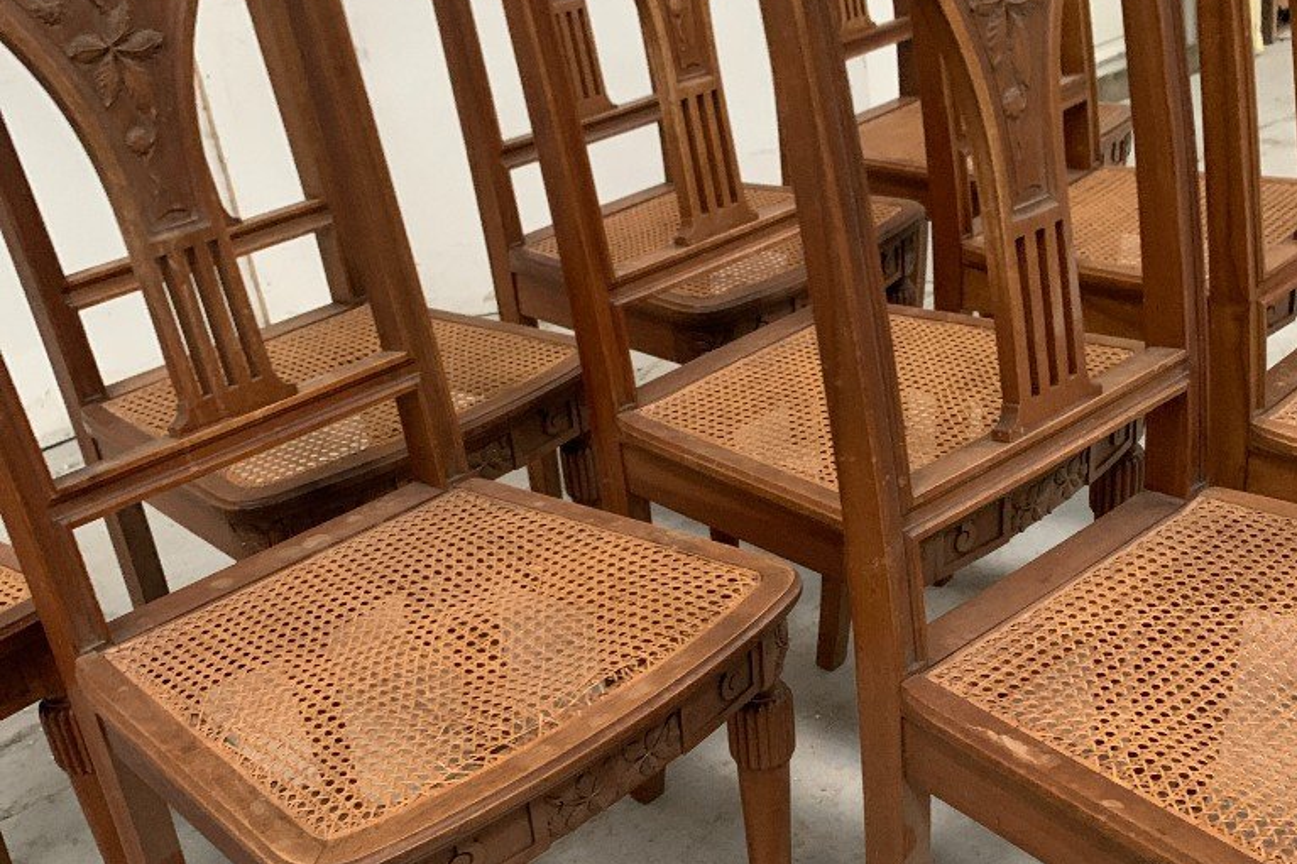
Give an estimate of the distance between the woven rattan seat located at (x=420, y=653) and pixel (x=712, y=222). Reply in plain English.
I get 0.59m.
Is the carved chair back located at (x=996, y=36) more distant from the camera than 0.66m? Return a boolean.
true
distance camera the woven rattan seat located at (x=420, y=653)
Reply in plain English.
I'd estimate 1.38m.
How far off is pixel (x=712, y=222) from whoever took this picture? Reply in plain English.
Estimated at 1.78m.
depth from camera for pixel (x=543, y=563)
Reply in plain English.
Approximately 1.47m.
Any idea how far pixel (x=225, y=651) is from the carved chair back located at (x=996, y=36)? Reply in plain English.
Roughly 0.67m.
